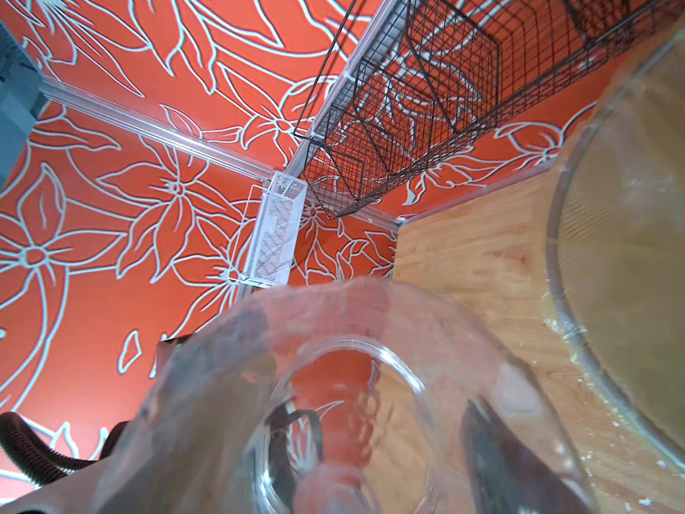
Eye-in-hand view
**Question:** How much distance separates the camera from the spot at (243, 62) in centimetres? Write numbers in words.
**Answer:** forty-seven centimetres

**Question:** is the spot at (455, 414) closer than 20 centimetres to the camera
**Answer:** yes

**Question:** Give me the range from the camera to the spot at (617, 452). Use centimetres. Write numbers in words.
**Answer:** thirty-five centimetres

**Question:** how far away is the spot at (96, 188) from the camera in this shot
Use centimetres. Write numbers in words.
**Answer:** sixty-seven centimetres

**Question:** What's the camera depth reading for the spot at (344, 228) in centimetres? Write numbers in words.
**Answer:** ninety-three centimetres

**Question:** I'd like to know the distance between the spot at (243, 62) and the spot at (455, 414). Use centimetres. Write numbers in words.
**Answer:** fifty-six centimetres

